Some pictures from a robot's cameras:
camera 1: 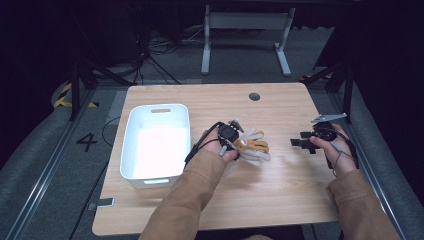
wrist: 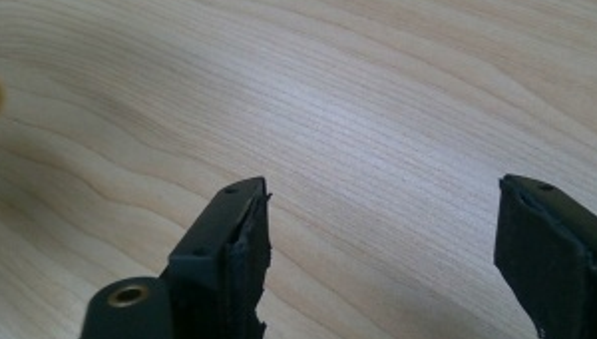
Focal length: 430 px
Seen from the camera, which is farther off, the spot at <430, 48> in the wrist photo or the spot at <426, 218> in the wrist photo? The spot at <430, 48> in the wrist photo
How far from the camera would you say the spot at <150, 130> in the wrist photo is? 19.8 cm
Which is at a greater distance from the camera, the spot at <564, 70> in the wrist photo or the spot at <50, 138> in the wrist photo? The spot at <50, 138> in the wrist photo
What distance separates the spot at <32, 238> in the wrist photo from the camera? 18.7 cm
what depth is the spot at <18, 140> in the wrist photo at 21.3 cm
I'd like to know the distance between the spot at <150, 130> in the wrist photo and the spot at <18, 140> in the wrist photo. 6.5 cm
